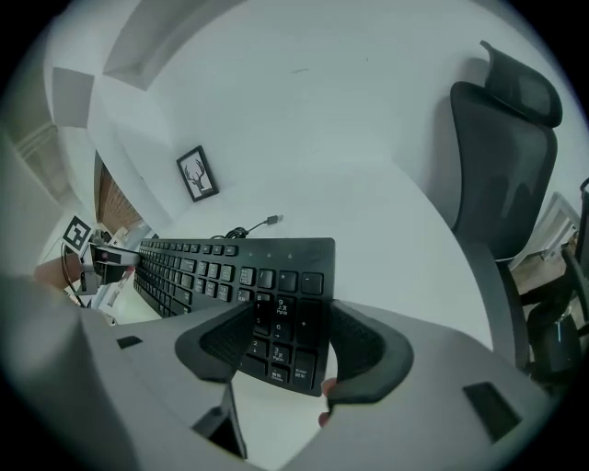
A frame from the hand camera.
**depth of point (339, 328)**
In camera coordinates, point (339, 328) has a depth of 8.3 centimeters.

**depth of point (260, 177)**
In camera coordinates, point (260, 177) has a depth of 48.2 centimeters.

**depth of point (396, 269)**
In camera coordinates, point (396, 269) has a depth of 15.0 centimeters.

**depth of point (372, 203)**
In camera coordinates, point (372, 203) has a depth of 23.4 centimeters.

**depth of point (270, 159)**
In camera coordinates, point (270, 159) has a depth of 43.2 centimeters.

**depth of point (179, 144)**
In camera coordinates, point (179, 144) has a depth of 41.9 centimeters.

